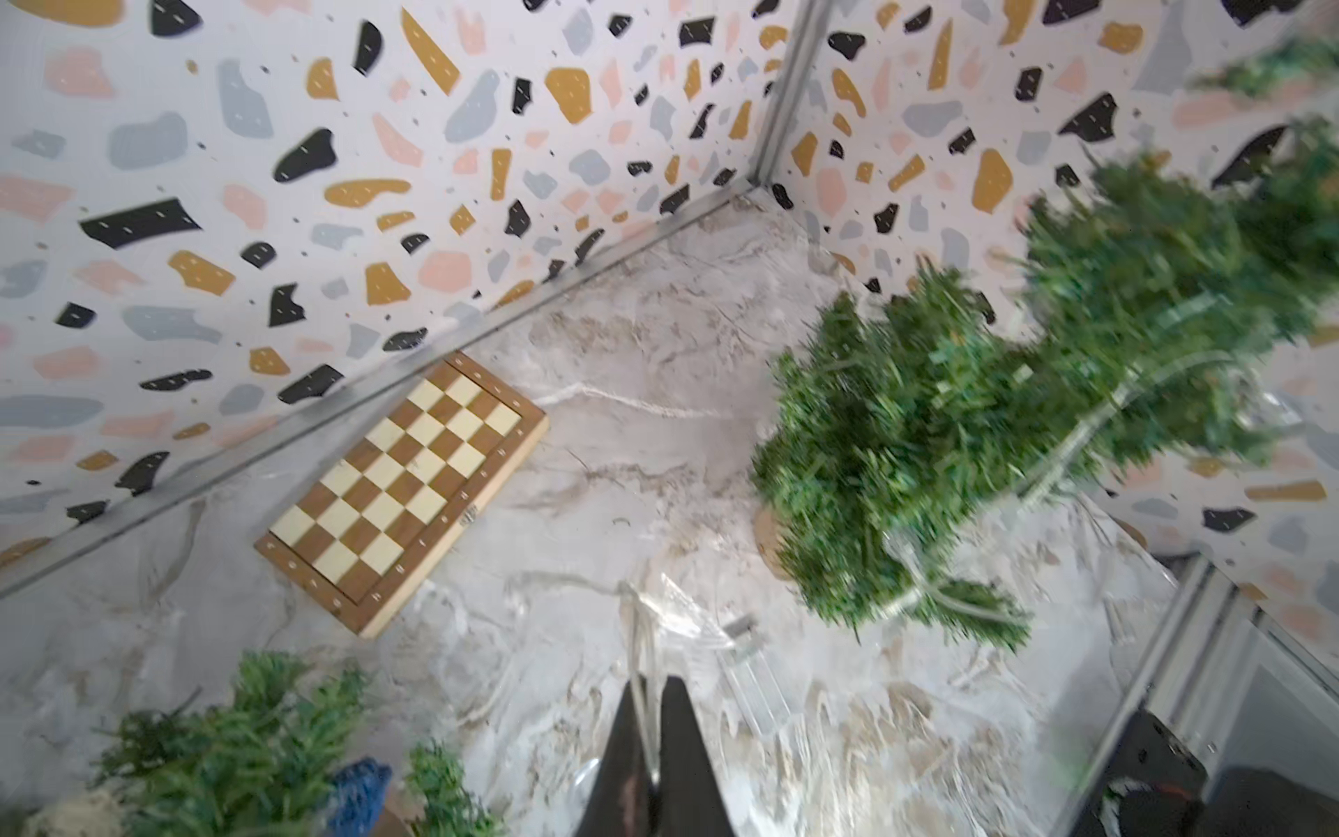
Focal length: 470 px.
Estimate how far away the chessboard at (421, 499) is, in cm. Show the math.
Physical size ≈ 12.8 cm
Endpoints: (356, 443), (460, 533)
Apparent size = √((460 − 356)² + (533 − 443)²) = 138 px
Distance = focal length × physical size / apparent size = 470 × 12.8 / 138 = 43.6 cm
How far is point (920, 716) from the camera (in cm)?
44.1
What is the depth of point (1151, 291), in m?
0.165
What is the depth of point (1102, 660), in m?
0.488
